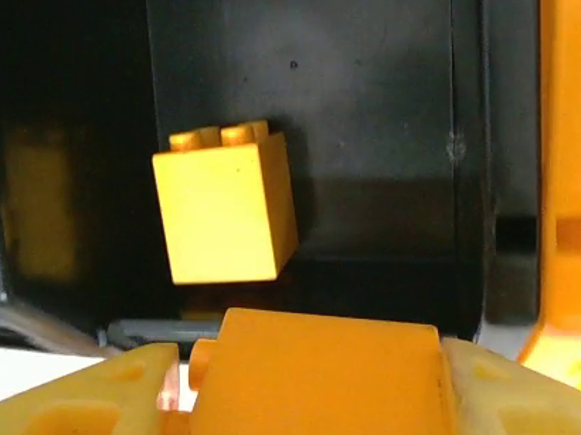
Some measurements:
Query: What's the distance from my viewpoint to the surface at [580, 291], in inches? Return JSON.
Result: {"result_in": 4}
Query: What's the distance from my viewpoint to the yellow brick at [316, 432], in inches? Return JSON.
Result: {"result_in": 3}
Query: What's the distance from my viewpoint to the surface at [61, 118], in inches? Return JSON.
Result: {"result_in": 6}
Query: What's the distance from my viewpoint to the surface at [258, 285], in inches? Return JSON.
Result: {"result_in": 7}
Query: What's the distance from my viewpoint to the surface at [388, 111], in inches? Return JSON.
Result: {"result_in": 7}
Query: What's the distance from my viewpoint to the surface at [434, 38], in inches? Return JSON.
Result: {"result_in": 6}
